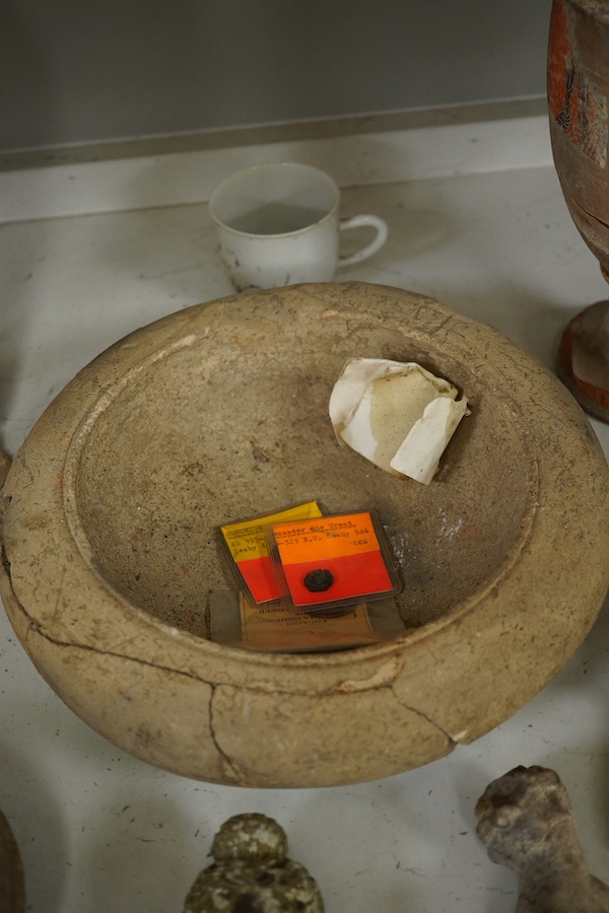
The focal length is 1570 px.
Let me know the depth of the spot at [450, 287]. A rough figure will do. Around 36 inches
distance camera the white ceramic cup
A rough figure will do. Around 35 inches
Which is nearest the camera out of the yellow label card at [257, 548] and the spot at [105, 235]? The yellow label card at [257, 548]
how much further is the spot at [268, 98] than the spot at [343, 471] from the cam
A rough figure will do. Around 8 inches
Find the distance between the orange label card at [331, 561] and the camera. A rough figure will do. Around 29 inches
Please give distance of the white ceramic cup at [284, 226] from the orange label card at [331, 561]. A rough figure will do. Around 9 inches
